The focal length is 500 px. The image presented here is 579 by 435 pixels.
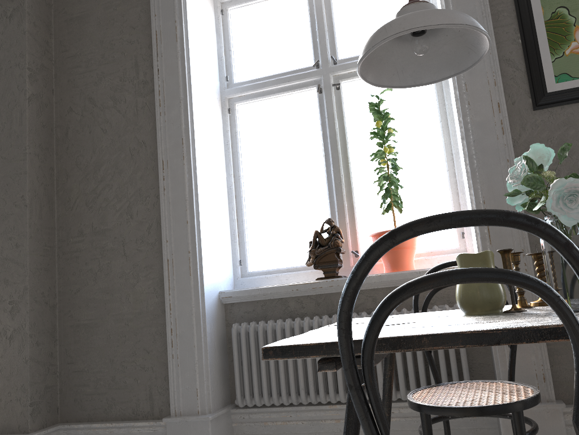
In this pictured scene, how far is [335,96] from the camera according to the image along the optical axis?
292 cm

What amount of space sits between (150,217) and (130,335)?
0.63m

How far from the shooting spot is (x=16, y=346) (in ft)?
8.51

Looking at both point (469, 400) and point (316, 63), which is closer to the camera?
point (469, 400)

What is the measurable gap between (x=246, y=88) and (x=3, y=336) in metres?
1.91

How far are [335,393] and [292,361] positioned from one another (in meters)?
0.26

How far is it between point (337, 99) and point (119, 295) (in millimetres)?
1632

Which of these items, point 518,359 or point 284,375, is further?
point 284,375

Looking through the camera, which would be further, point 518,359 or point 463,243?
point 463,243

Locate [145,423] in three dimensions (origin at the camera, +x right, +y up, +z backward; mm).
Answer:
(-829, -1029, -2500)

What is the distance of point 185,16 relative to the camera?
9.19 feet

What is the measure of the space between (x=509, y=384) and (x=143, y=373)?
1780mm

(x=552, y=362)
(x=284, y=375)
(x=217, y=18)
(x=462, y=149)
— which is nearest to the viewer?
(x=552, y=362)

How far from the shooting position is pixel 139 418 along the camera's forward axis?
257cm

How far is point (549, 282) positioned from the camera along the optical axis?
3.73ft

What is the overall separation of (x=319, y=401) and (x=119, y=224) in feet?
4.69

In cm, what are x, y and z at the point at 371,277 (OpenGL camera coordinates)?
(30, -30, -249)

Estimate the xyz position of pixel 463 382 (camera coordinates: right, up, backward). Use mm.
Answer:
(587, -631, -1923)

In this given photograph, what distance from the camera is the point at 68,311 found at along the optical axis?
109 inches

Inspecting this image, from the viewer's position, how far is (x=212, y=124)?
115 inches

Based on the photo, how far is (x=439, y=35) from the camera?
1.50 meters

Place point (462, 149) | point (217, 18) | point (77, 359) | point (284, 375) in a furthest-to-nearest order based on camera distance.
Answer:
point (217, 18), point (77, 359), point (284, 375), point (462, 149)

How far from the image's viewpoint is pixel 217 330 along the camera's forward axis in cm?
263
